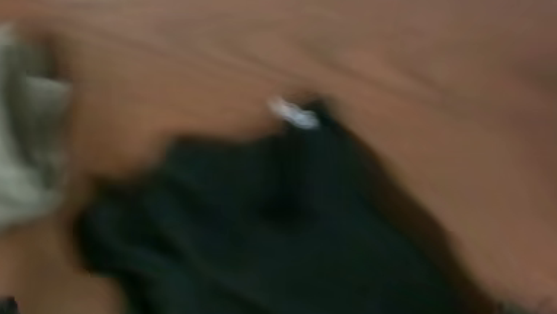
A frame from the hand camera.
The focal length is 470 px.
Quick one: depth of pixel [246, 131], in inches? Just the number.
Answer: 18.0
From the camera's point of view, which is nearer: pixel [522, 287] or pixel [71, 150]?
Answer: pixel [522, 287]
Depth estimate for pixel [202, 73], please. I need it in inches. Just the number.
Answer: 20.0
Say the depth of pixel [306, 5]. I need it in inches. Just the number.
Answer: 19.4
